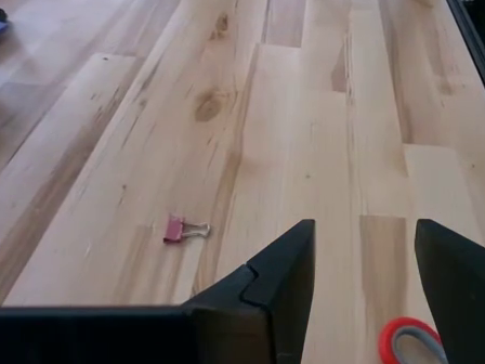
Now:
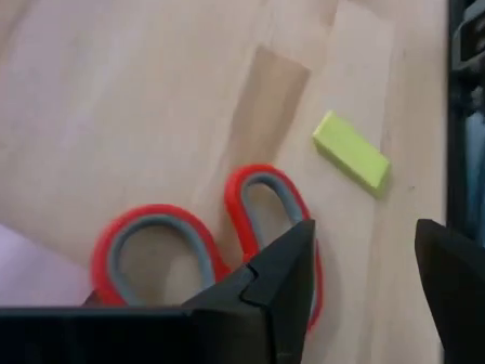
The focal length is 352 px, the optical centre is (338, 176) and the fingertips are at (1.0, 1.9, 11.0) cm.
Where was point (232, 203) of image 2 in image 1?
[388, 361]
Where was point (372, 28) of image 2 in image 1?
[439, 158]
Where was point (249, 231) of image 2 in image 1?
out of view
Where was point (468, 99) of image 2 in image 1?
out of view
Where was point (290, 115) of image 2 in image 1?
[403, 262]
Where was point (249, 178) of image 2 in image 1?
[395, 334]
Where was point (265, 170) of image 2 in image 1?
[405, 324]
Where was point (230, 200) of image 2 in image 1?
[386, 359]
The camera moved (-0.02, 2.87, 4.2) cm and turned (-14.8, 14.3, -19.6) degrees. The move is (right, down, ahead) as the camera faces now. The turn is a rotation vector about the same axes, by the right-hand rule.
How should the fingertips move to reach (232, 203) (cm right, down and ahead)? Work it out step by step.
In image 1: (388, 361)
Lens distortion: small
Without the rotation = (388, 361) rotated by (14.8, -14.3, 19.6) degrees = (255, 251)
Parallax in y = 251 - 203 = 48 px
Pixels from centre = 251 - 176 = 75 px
Depth = (focal length * move down - pixels from centre * move ahead) / parallax = (352 * 2.87 - 75 * 4.2) / 48 = (1010.24 - 315) / 48 = 695.24 / 48 = 14.5 cm
Right of the camera = (x - centre x) * depth / focal length = (232 - 338) * 14.5 / 352 = -4.4 cm
Down from the camera = (y - centre y) * depth / focal length = (203 - 176) * 14.5 / 352 = 1.1 cm
Offset = (right, down, depth) - fingertips = (-4.4, 1.1, 14.5) - (1.0, 1.9, 11.0) = (-5.4, -0.8, 3.5) cm
Is that point where the fingertips would close? no
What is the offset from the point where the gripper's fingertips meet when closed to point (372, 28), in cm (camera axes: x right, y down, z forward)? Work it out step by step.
In image 1: (439, 158)
Lens distortion: small
Without the rotation = (439, 158) rotated by (14.8, -14.3, 19.6) degrees = (367, 88)
Parallax in y = 88 - 28 = 60 px
Pixels from centre = 88 - 176 = -88 px
Depth = (focal length * move down - pixels from centre * move ahead) / parallax = (352 * 2.87 - (-88) * 4.2) / 60 = (1010.24 - (-369.6)) / 60 = 1379.84 / 60 = 23.0 cm
Right of the camera = (x - centre x) * depth / focal length = (372 - 338) * 23.0 / 352 = 2.2 cm
Down from the camera = (y - centre y) * depth / focal length = (28 - 176) * 23.0 / 352 = -9.7 cm
Offset = (right, down, depth) - fingertips = (2.2, -9.7, 23.0) - (1.0, 1.9, 11.0) = (1.2, -11.6, 12.0) cm
Is that point where the fingertips would close? no
